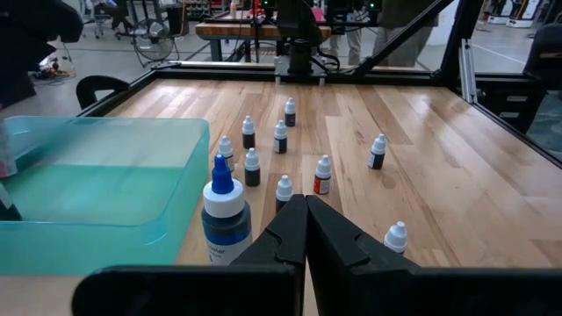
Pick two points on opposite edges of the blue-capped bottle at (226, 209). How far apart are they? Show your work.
Real span ≈ 3.1 cm
Edge pixels: (203, 210), (250, 208)
Span in the image = √((250 − 203)² + (210 − 208)²) = 47 px
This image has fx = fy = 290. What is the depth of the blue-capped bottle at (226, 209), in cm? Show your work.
Distance = focal length × real span ÷ span in the image = 290 × 3.1 ÷ 47 = 19.1 cm
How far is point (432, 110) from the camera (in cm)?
57.6
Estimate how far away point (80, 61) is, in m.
3.538
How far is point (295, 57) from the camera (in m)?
0.689
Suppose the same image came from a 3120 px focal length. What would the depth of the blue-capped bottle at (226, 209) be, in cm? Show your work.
Distance = focal length × real span ÷ span in the image = 3120 × 3.1 ÷ 47 = 205.8 cm
